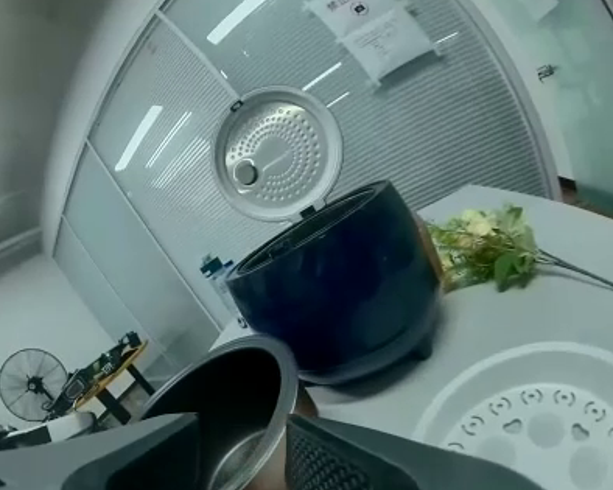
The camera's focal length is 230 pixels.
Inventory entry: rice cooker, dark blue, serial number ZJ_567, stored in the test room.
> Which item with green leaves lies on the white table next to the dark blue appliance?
A bunch of flowers
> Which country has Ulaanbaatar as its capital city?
Mongolia
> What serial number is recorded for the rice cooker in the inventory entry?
ZJ_567
> How far does the camera sit from the point at (x=157, y=299) (millimetres)? Reply in plain English.
1712 mm, roughly.
> Find which of the point at (x=145, y=302) and the point at (x=282, y=283) lies farther from the camera. Reply in plain English.
The point at (x=145, y=302).
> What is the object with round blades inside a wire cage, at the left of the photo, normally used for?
It is normally used to move air and cool a room.
> How far does the pot at pixel (x=231, y=450) lie from the point of view of this shot (millimetres)? Reply in plain English.
218 mm or so.
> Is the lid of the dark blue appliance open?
Yes, the lid of the dark blue appliance is open.
